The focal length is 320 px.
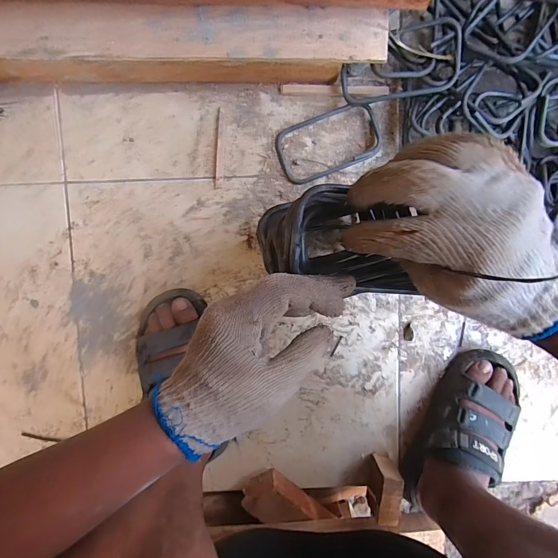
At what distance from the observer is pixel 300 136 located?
0.475m

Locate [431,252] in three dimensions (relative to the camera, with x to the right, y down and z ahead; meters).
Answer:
(0.091, -0.016, 0.192)

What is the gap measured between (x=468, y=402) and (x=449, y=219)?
15.22 inches

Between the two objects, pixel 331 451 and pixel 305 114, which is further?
pixel 331 451

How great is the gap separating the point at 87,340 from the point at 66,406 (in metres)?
0.114

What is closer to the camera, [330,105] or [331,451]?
[330,105]

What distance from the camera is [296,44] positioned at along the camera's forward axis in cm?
39.8

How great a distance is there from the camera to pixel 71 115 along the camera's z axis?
0.472m

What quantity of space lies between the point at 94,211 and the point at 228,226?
20.1 cm

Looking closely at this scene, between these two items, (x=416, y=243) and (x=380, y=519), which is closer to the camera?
(x=416, y=243)

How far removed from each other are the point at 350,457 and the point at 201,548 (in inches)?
14.10

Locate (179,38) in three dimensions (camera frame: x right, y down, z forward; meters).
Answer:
(-0.125, -0.303, 0.406)

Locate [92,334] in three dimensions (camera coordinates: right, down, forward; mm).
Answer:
(-292, 87, 504)

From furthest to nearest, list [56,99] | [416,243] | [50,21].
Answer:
[56,99] > [50,21] > [416,243]

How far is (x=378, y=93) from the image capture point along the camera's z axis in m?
0.464

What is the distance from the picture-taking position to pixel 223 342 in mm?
210

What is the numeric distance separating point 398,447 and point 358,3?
619mm

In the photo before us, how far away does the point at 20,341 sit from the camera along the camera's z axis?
500 mm

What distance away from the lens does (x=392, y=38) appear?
422 mm

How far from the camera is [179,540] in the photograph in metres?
0.221

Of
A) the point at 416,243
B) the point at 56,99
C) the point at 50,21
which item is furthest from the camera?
the point at 56,99

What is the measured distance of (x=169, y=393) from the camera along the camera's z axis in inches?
8.87

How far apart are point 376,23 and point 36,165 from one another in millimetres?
509
